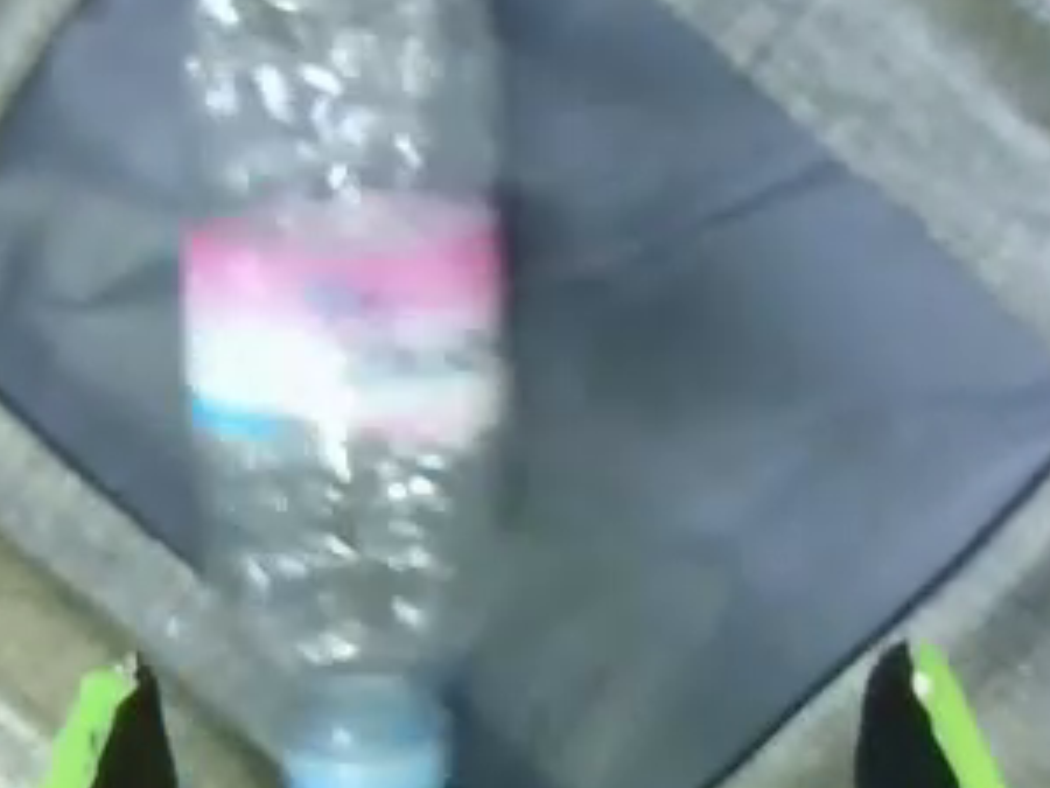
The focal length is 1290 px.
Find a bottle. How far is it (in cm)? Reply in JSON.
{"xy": [341, 243], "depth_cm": 20.3}
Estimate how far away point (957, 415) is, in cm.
23.6
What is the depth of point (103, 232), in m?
0.267
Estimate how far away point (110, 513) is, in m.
0.280
